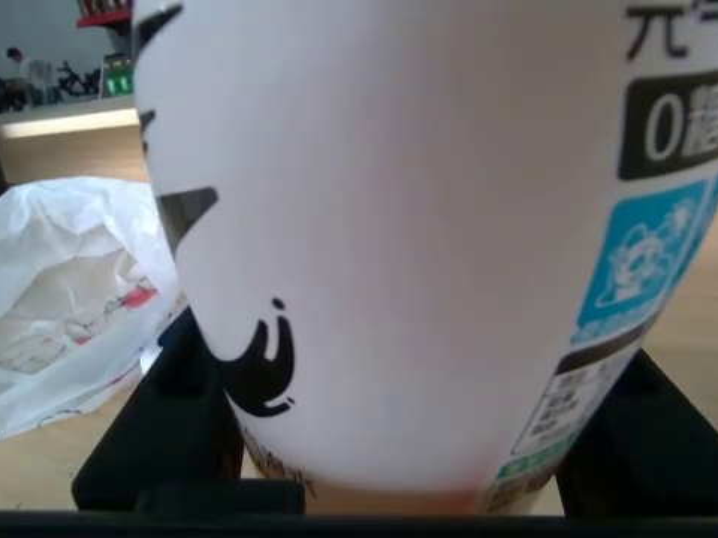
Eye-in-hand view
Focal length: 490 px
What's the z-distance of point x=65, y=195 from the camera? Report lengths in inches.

I'd say 20.4 inches.

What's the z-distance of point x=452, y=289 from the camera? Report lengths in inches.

I'd say 2.1 inches.

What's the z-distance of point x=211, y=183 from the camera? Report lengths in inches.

I'd say 2.1 inches.

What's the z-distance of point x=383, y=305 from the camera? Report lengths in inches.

I'd say 2.1 inches.

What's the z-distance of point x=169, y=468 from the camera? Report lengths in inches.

I'd say 2.7 inches.

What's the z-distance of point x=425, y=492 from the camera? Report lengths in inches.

I'd say 2.8 inches.

